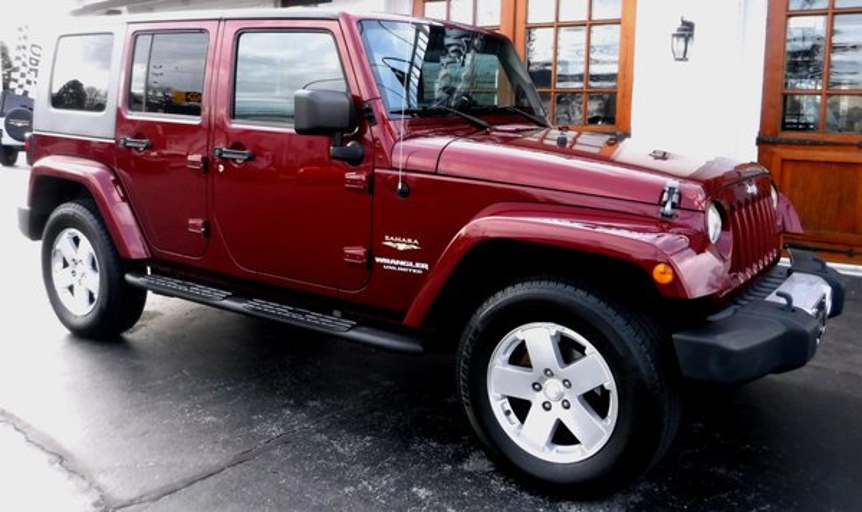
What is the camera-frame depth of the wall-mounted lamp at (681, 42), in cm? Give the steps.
Edge pixels: (686, 19), (676, 61)
Real size parallel to the image plane: about 37.8 cm
Size in the image = sqrt((686 - 676)^2 + (61 - 19)^2) = 43 px
Focal length: about 790 px
Depth = focal length * real size / size in the image = 790 * 37.8 / 43 = 694.5 cm
